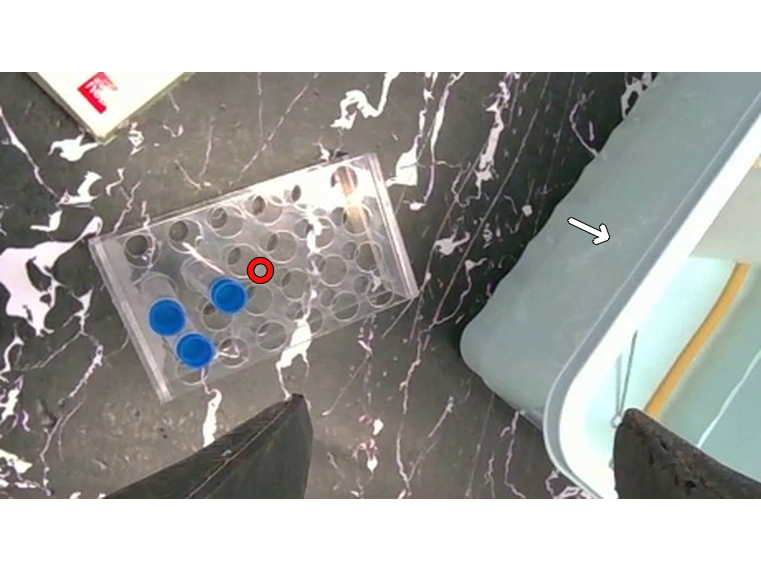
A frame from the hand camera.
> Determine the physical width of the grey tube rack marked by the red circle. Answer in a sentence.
That'd be about 7.8 centimetres.
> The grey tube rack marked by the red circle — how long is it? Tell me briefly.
Best guess, 13.0 centimetres.
